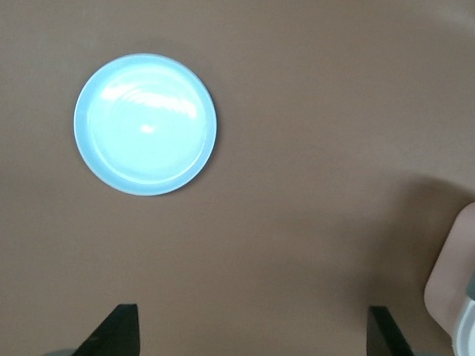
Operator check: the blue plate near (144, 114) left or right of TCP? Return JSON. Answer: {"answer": "left"}
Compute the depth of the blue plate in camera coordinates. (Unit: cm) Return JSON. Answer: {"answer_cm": 52.2}
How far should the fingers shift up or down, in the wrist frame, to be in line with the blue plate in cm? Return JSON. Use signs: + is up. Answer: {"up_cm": 12.0}
